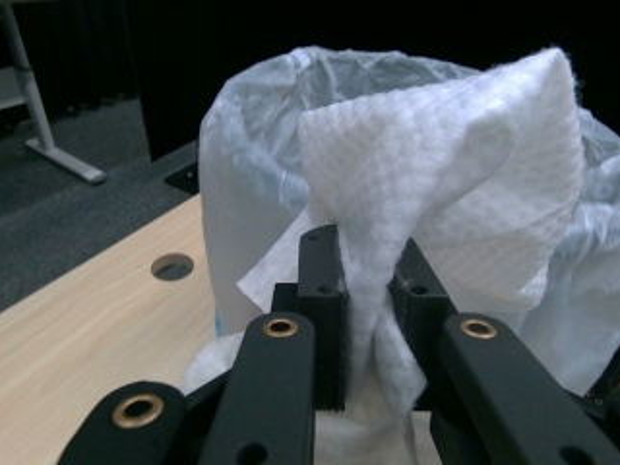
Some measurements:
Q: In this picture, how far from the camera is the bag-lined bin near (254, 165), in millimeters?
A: 182 millimeters
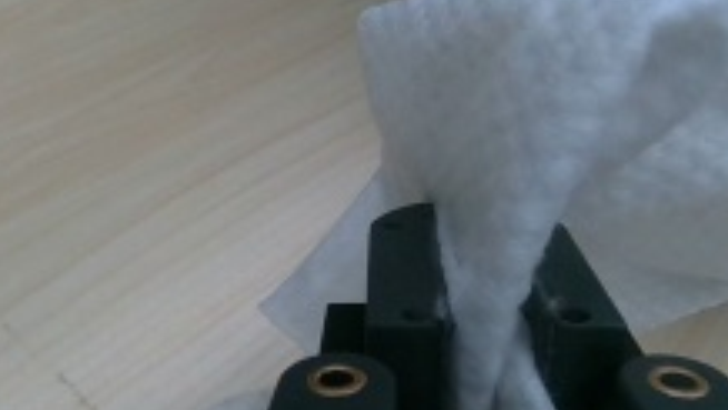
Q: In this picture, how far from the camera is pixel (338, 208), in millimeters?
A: 283 millimeters
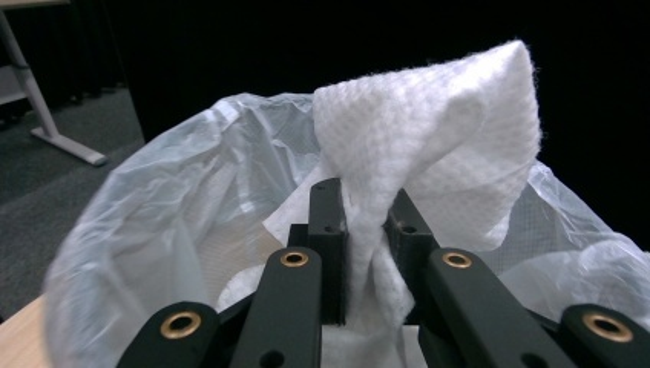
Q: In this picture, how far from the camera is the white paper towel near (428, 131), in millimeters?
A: 81 millimeters
